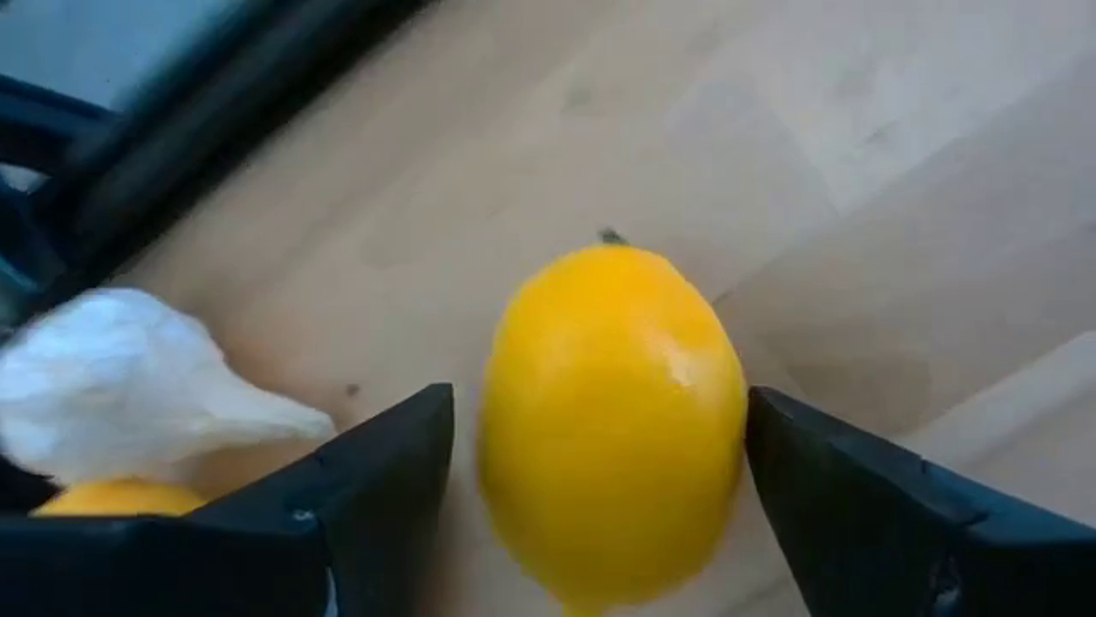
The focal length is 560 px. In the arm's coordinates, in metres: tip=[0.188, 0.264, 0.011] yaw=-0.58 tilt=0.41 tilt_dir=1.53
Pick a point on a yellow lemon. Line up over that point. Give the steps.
Yellow lemon: pixel (115, 497)
Where the gripper would land: (604, 410)
Gap right in the image ≈ -0.110 m
Gap up in the image ≈ -0.023 m
Image right, in the arm's axes = (cos(yaw), sin(yaw)) = (cos(-0.58), sin(-0.58)) = (0.836, -0.548)
Image up, in the arm's axes = (-sin(yaw), cos(yaw)) = (0.548, 0.836)
Move = gap right × image right + gap up × image up = -0.110 × (0.836, -0.548) + (-0.023) × (0.548, 0.836) = (-0.105, 0.041) m
Target = tip + move = (0.188, 0.264) + (-0.105, 0.041) = (0.083, 0.305) m
Distance to move = √((-0.105)² + 0.041²) = 0.113 m
Lined up before moving (within 0.02 m)? 0.113 ≥ 0.02, so no
